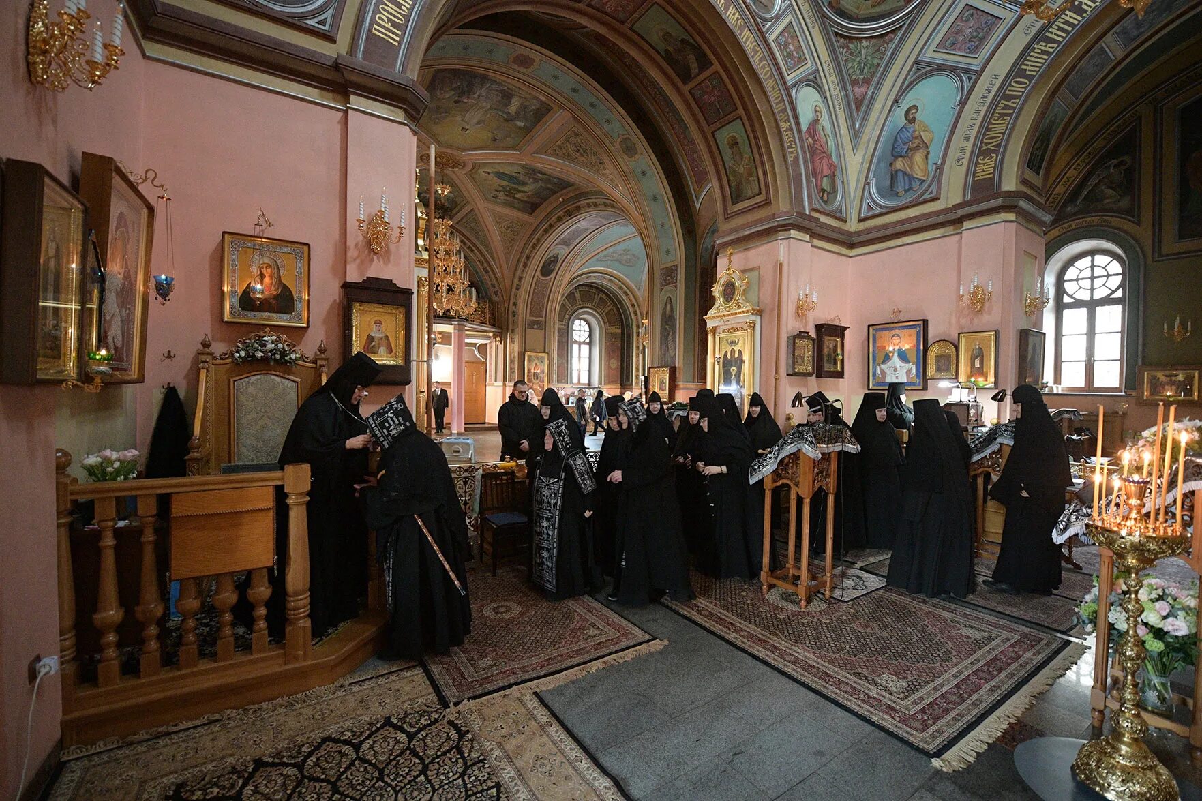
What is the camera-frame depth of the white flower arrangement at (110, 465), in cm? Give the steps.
Edge pixels: (81, 466), (138, 463)
Physical size across the line of sight ≈ 38.4 cm
Size in the image = √((138 - 81)² + (466 - 463)²) = 57 px
Focal length ≈ 530 px
Depth = focal length × physical size / size in the image = 530 × 38.4 / 57 = 357.1 cm
